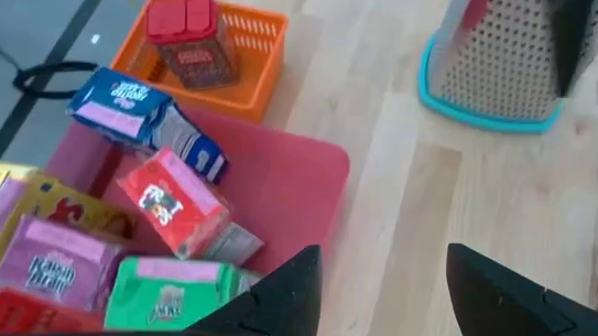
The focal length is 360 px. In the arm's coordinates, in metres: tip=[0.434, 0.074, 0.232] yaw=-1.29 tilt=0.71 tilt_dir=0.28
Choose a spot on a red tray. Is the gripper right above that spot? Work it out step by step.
Red tray: pixel (315, 170)
Where the gripper would land: (362, 305)
Error right in the picture ~ -0.043 m
Error up in the picture ~ 0.121 m
Picture right, in the arm's axes = (cos(yaw), sin(yaw)) = (cos(-1.29), sin(-1.29)) = (0.277, -0.961)
Picture up, in the arm's axes = (-sin(yaw), cos(yaw)) = (0.961, 0.277)
Move = error right * picture right + error up * picture up = -0.043 * (0.277, -0.961) + 0.121 * (0.961, 0.277) = (0.104, 0.075) m
Goal = tip + move = (0.434, 0.074) + (0.104, 0.075) = (0.538, 0.149) m
Distance to move = sqrt(0.104**2 + 0.075**2) = 0.128 m
Lined up (within 0.02 m)? 0.128 >= 0.02, so no
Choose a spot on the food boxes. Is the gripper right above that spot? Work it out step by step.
Food boxes: pixel (172, 228)
Where the gripper would land: (362, 305)
Error right in the picture ~ -0.122 m
Error up in the picture ~ 0.038 m
Picture right, in the arm's axes = (cos(yaw), sin(yaw)) = (cos(-1.29), sin(-1.29)) = (0.277, -0.961)
Picture up, in the arm's axes = (-sin(yaw), cos(yaw)) = (0.961, 0.277)
Move = error right * picture right + error up * picture up = -0.122 * (0.277, -0.961) + 0.038 * (0.961, 0.277) = (0.003, 0.128) m
Goal = tip + move = (0.434, 0.074) + (0.003, 0.128) = (0.437, 0.202) m
Distance to move = sqrt(0.003**2 + 0.128**2) = 0.128 m
Lined up (within 0.02 m)? 0.128 >= 0.02, so no
